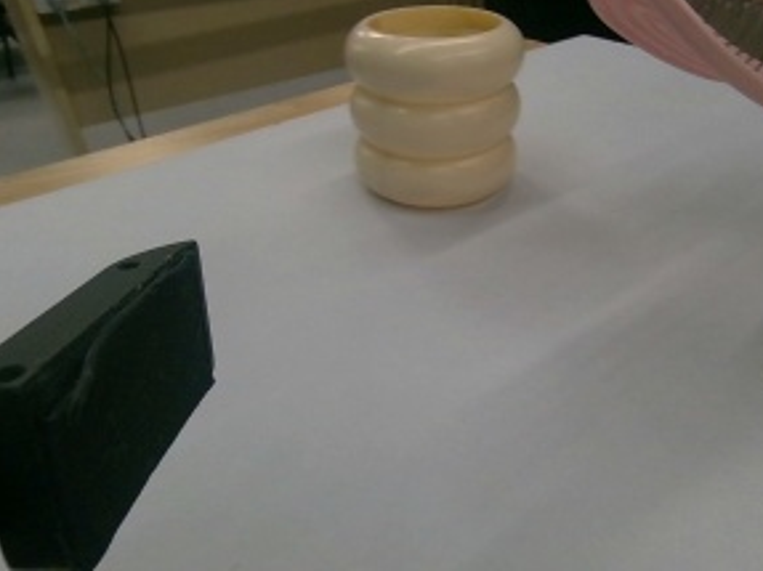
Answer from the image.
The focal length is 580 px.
Input: In this image, is the cream cup narrower than 0.23 metres?
Output: Yes.
Input: The brush or the cream cup: which one is nearer the camera? Use a full sentence.
Output: Of the two, the brush and the cream cup, the one nearest the camera is the brush.
